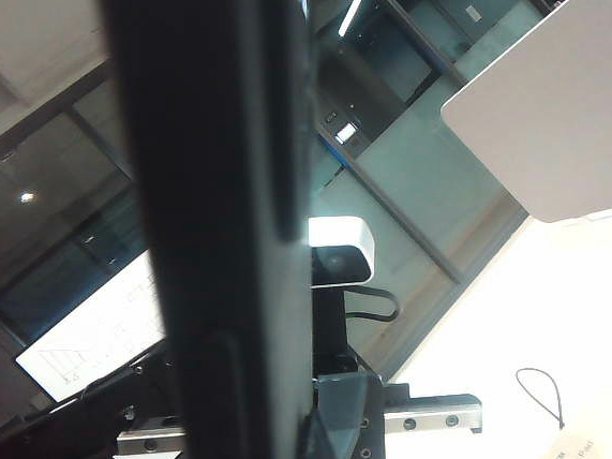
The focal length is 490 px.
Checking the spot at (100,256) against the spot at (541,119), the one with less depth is the spot at (541,119).
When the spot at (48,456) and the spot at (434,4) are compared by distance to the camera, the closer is the spot at (48,456).
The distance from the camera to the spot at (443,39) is 11 feet.
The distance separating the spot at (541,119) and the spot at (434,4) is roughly 10 feet.
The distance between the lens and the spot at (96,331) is 8 feet.
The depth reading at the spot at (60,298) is 10 feet.
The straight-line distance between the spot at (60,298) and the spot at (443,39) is 10 feet.
